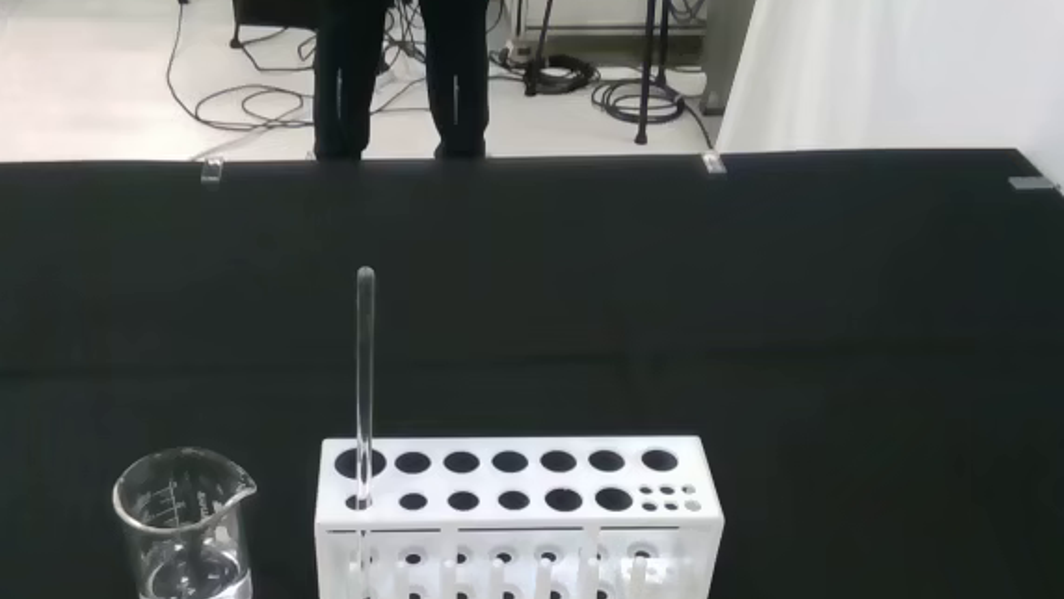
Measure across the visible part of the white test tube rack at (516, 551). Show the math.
Physical size ≈ 22.7 cm
Edges: (317, 553), (717, 551)
Size in pixels = sqrt((717 - 317)^2 + (553 - 551)^2) = 400 px
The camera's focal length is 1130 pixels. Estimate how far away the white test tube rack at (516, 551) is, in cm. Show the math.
Distance = focal length * physical size / size in pixels = 1130 * 22.7 / 400 = 64.1 cm
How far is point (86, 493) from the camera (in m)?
0.758
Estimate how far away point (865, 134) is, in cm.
155.4
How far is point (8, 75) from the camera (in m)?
3.038
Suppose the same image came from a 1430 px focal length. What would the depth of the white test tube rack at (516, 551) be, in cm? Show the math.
Distance = focal length * physical size / size in pixels = 1430 * 22.7 / 400 = 81.2 cm
